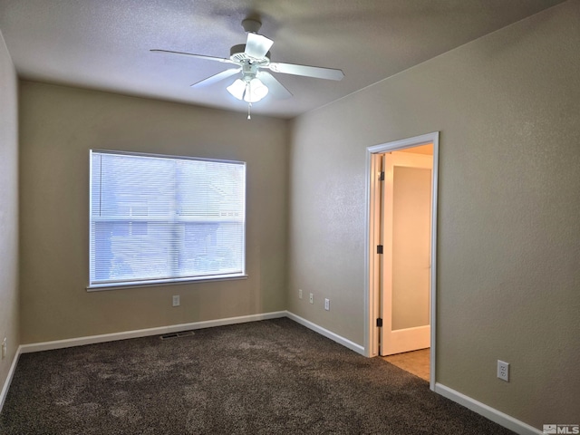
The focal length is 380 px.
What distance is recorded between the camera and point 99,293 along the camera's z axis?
13.1 ft

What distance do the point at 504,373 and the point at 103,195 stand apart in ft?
12.9

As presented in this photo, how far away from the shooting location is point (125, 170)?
414cm

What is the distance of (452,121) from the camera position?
285cm

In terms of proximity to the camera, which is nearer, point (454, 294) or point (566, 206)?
point (566, 206)

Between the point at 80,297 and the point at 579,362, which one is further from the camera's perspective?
the point at 80,297

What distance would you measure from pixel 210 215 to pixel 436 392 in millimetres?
3043

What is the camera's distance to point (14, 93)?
3289mm

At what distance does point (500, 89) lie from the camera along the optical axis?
2.52 meters

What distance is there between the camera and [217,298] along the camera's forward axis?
4.65 m

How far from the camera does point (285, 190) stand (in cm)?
511

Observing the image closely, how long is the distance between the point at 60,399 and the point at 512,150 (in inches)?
142

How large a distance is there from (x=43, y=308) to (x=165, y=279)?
119 cm

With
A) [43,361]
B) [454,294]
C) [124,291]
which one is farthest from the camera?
[124,291]

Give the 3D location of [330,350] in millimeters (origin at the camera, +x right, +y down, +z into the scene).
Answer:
(411, 1354, 3859)

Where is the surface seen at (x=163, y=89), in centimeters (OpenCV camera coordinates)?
(-129, -131, 385)

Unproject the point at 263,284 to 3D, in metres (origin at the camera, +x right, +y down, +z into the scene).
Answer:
(-0.35, 0.87, 4.96)

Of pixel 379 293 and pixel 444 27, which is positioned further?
pixel 379 293

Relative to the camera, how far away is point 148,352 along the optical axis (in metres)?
3.72

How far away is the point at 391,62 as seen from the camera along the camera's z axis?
10.1 ft

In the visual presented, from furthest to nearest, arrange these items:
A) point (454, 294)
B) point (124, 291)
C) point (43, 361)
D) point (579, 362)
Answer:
1. point (124, 291)
2. point (43, 361)
3. point (454, 294)
4. point (579, 362)

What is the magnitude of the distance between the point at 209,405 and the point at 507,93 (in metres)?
2.95

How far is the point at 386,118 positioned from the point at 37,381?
370cm
